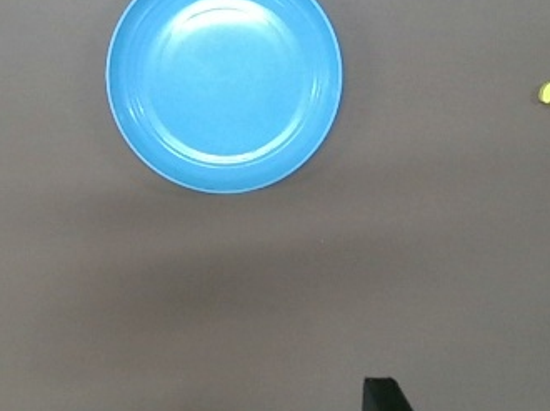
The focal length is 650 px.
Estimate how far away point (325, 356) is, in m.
0.608
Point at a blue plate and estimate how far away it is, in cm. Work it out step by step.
Pixel: (222, 62)
Edges: (107, 75), (340, 75)
Apparent size = 340 − 107 = 233 px
Real size ≈ 19.6 cm
Distance = focal length × real size ÷ apparent size = 650 × 19.6 ÷ 233 = 54.7 cm
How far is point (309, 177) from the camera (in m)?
0.579
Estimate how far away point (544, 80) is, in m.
0.560
